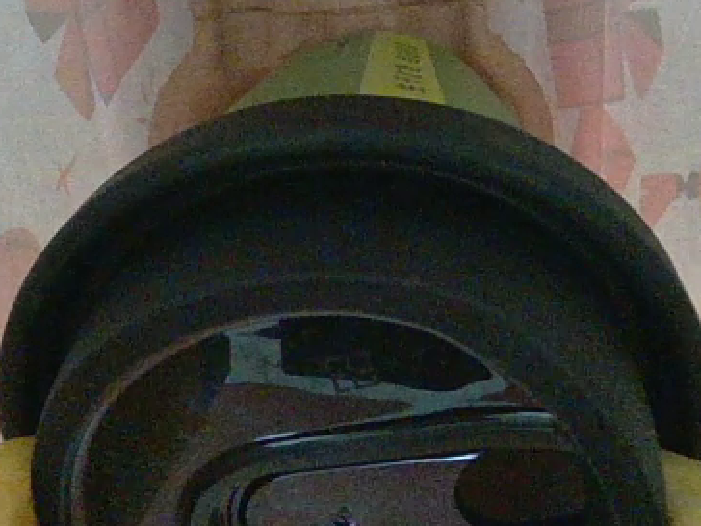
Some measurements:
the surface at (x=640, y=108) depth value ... 6.7 in
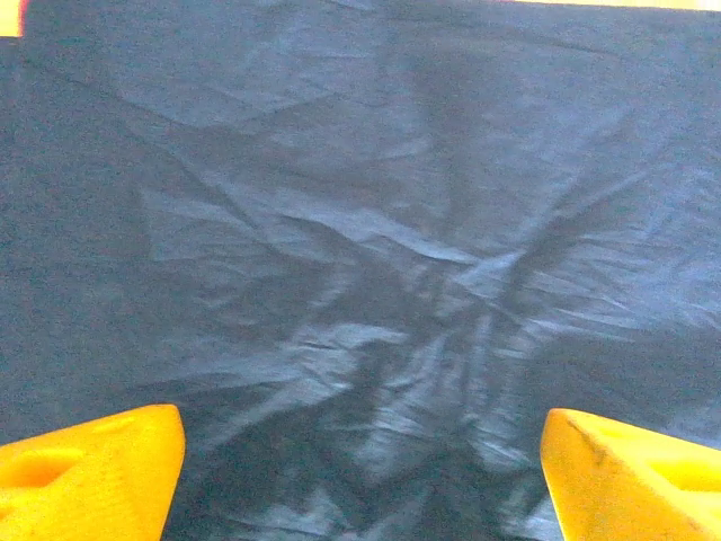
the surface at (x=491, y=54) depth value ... 4.7 in
